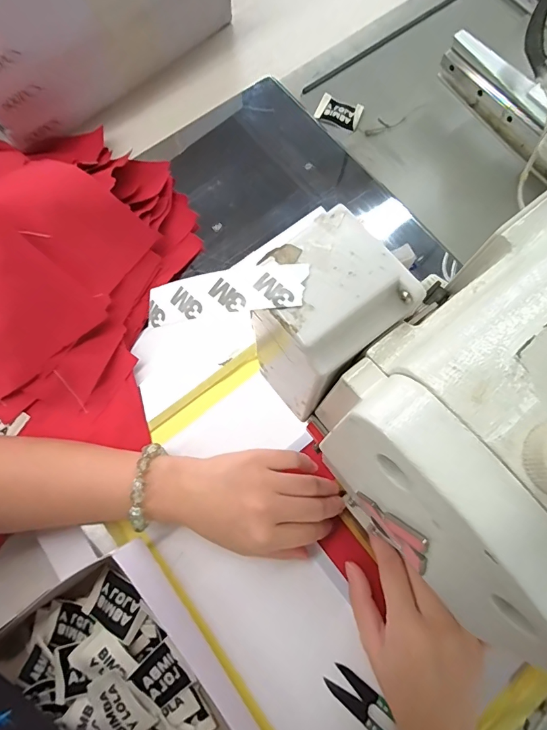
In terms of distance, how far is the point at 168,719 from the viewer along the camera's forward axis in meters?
0.297

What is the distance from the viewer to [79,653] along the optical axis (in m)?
0.303

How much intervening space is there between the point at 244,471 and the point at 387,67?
49.8cm

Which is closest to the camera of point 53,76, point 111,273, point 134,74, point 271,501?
point 271,501

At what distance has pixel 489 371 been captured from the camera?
0.119 meters

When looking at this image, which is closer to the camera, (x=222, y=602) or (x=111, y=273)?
(x=222, y=602)

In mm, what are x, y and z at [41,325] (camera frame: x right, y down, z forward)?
(-196, -33, 351)

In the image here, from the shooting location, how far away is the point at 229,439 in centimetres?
37.8

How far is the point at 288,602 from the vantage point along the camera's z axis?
336mm

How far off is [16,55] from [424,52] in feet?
1.458

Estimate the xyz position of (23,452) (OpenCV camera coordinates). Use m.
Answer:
(-0.189, 0.066, 0.312)

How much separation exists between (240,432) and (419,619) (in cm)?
19.7

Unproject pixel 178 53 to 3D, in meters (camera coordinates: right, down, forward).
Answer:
(-0.116, -0.380, 0.504)

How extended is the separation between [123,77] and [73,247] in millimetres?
260

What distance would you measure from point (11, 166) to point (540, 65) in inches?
18.44

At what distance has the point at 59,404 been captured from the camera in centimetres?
36.6

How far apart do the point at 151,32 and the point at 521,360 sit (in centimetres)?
55.0

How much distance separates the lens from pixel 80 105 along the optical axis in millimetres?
469

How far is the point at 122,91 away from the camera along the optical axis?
0.490 metres

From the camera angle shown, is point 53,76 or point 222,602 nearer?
point 222,602

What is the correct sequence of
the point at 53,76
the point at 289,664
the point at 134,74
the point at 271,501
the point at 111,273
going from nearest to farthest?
the point at 271,501 < the point at 289,664 < the point at 111,273 < the point at 53,76 < the point at 134,74

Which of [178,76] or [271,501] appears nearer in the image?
[271,501]

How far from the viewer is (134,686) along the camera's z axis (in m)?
0.292
